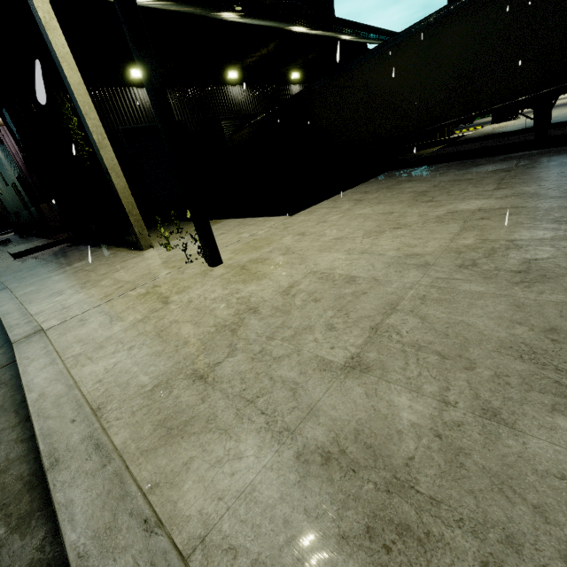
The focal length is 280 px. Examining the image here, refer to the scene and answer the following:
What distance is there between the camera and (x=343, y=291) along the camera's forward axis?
2842 mm

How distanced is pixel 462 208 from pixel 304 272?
9.38 feet

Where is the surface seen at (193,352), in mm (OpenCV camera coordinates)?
(-781, 596, 2463)

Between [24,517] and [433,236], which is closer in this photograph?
[24,517]

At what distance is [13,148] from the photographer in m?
12.7

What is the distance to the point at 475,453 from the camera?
1251 mm

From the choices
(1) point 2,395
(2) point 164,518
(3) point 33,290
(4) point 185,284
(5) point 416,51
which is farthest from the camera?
(5) point 416,51

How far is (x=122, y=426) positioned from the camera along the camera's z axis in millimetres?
1860

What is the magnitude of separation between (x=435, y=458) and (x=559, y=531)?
0.40 metres

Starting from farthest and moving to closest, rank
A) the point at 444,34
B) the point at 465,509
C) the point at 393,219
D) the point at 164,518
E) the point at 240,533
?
the point at 444,34 > the point at 393,219 > the point at 164,518 > the point at 240,533 > the point at 465,509

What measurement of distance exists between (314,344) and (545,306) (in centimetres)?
165

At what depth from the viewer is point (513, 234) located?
3.17 metres

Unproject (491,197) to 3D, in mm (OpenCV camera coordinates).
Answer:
(3372, -1402, 4602)

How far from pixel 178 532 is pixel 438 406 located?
1.37m

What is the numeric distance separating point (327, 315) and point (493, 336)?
1.18m

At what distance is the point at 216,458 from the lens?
150cm

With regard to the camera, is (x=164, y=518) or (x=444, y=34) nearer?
(x=164, y=518)

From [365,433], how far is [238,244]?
4.51m

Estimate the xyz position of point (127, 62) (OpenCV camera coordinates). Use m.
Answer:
(-6.16, -8.71, 11.17)

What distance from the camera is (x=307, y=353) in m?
2.11

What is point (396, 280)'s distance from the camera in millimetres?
2812

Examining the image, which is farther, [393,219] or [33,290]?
[33,290]

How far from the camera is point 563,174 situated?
4.82 m
